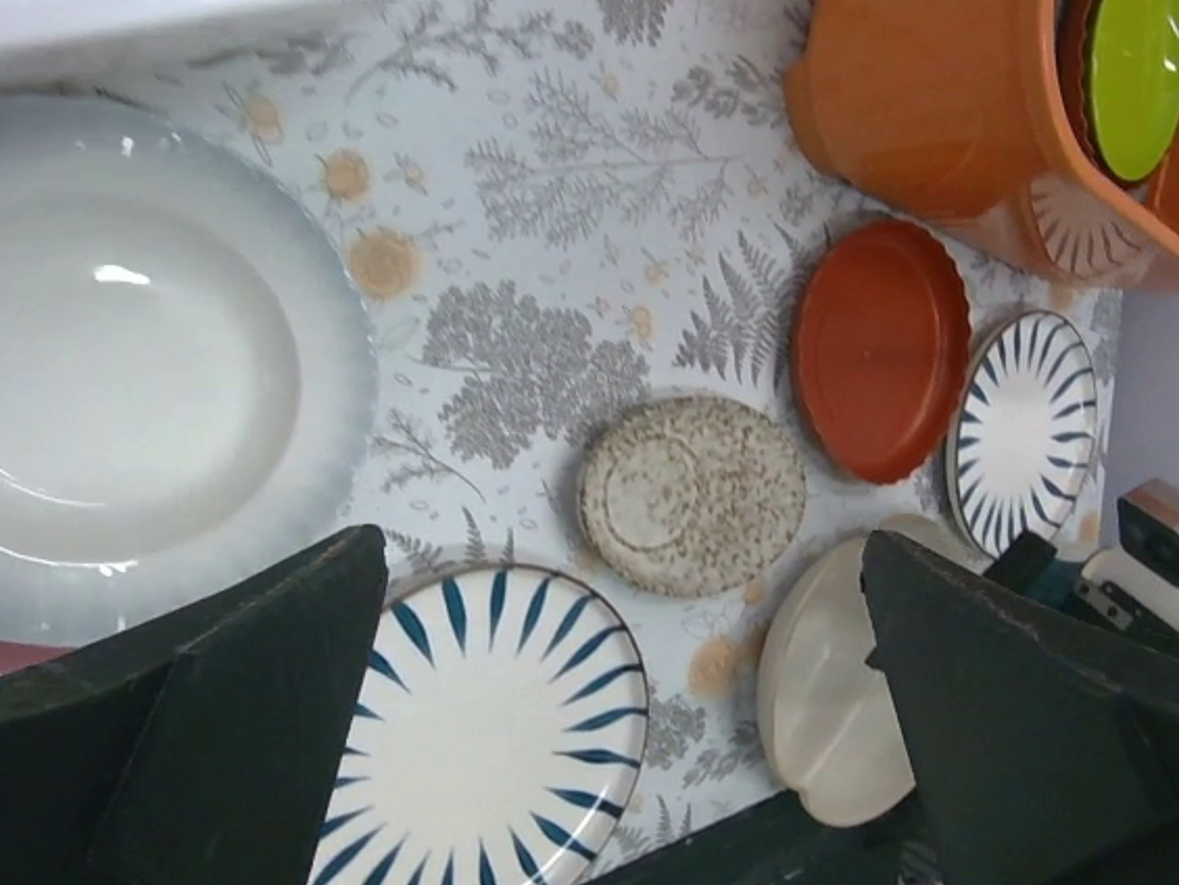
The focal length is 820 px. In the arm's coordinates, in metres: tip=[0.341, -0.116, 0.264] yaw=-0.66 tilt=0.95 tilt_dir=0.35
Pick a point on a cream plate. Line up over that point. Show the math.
Cream plate: at (180, 374)
Going straight down, the gripper lands at: (303, 440)
Offset right in the picture ≈ -0.039 m
Offset up in the picture ≈ 0.026 m
Picture right, in the arm's axes = (cos(yaw), sin(yaw)) = (cos(-0.66), sin(-0.66)) = (0.790, -0.613)
Picture up, in the arm's axes = (-sin(yaw), cos(yaw)) = (0.613, 0.790)
Move = offset right · picture right + offset up · picture up = -0.039 · (0.790, -0.613) + 0.026 · (0.613, 0.790) = (-0.015, 0.044) m
New position = tip + move = (0.341, -0.116) + (-0.015, 0.044) = (0.326, -0.072) m
Distance to move = √((-0.015)² + 0.044²) = 0.046 m
Already lined up (within 0.02 m)? 0.046 ≥ 0.02, so no
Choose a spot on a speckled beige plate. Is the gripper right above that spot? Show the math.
Speckled beige plate: at (691, 499)
Going straight down, the gripper lands at: (303, 440)
Offset right in the picture ≈ 0.218 m
Offset up in the picture ≈ -0.050 m
Picture right, in the arm's axes = (cos(yaw), sin(yaw)) = (cos(-0.66), sin(-0.66)) = (0.790, -0.613)
Picture up, in the arm's axes = (-sin(yaw), cos(yaw)) = (0.613, 0.790)
Move = offset right · picture right + offset up · picture up = 0.218 · (0.790, -0.613) + (-0.050) · (0.613, 0.790) = (0.142, -0.173) m
New position = tip + move = (0.341, -0.116) + (0.142, -0.173) = (0.483, -0.289) m
Distance to move = √(0.142² + (-0.173)²) = 0.224 m
Lined up (within 0.02 m)? 0.224 ≥ 0.02, so no
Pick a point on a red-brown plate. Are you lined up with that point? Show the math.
Red-brown plate: at (881, 322)
Going straight down, the gripper lands at: (303, 440)
Offset right in the picture ≈ 0.381 m
Offset up in the picture ≈ 0.056 m
Picture right, in the arm's axes = (cos(yaw), sin(yaw)) = (cos(-0.66), sin(-0.66)) = (0.790, -0.613)
Picture up, in the arm's axes = (-sin(yaw), cos(yaw)) = (0.613, 0.790)
Move = offset right · picture right + offset up · picture up = 0.381 · (0.790, -0.613) + 0.056 · (0.613, 0.790) = (0.335, -0.189) m
New position = tip + move = (0.341, -0.116) + (0.335, -0.189) = (0.676, -0.305) m
Distance to move = √(0.335² + (-0.189)²) = 0.385 m
Lined up (within 0.02 m)? 0.385 ≥ 0.02, so no
